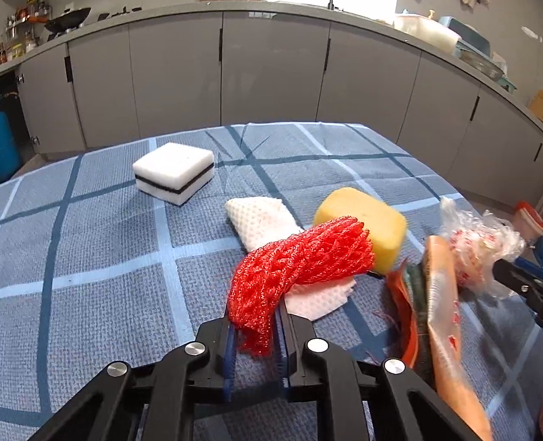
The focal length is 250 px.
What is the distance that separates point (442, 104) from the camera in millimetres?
940

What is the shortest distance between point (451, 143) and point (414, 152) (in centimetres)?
24.6

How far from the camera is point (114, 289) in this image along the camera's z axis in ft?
0.464

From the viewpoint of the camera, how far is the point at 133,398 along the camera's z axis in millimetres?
54

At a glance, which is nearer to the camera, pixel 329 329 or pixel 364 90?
pixel 329 329

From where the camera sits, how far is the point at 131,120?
105.9cm

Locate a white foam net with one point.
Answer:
(267, 224)

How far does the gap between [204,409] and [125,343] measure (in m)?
0.060

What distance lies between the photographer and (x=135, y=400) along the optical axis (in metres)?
0.055

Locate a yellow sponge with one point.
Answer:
[366, 221]

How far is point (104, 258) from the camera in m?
0.158

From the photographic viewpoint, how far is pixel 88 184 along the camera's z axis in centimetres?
22.1

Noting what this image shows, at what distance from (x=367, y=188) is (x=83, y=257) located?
277 mm

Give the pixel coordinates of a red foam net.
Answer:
(296, 262)

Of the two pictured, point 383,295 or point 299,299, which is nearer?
point 299,299

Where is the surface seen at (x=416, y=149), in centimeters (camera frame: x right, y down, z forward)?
(74.7, -37.0, 112.7)

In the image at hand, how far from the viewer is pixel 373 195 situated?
255mm

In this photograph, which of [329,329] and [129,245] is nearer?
[329,329]

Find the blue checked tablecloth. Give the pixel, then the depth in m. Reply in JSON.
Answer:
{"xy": [69, 275], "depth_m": 0.142}

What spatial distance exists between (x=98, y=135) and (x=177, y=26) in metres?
0.723

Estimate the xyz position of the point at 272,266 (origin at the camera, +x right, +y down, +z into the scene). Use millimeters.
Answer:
(0, 20, 109)
